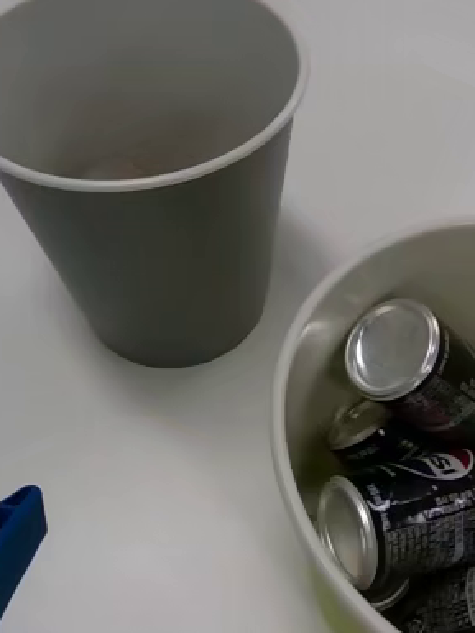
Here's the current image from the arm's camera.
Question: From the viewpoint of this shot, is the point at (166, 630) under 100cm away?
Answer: Yep

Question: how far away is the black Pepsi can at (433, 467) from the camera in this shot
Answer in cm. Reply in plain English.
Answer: Measured from the camera, the black Pepsi can at (433, 467) is 30.9cm away.

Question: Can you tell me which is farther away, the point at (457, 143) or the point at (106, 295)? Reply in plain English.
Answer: Measured from the camera, the farther of the point at (457, 143) and the point at (106, 295) is the point at (457, 143).

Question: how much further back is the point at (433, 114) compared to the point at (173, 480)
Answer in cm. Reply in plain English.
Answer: How much farther the point at (433, 114) is than the point at (173, 480) from the camera: 21.8cm.

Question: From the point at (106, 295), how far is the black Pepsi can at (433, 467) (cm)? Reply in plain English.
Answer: Between the point at (106, 295) and the black Pepsi can at (433, 467), the distance is 23.9cm.

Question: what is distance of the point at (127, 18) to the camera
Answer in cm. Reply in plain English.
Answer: From the lens, the point at (127, 18) is about 45.9cm away.

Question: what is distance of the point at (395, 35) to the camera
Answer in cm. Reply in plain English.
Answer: The camera sees the point at (395, 35) at a depth of 77.4cm.

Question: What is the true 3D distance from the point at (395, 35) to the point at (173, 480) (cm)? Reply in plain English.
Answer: The point at (395, 35) and the point at (173, 480) are 60.0cm apart.

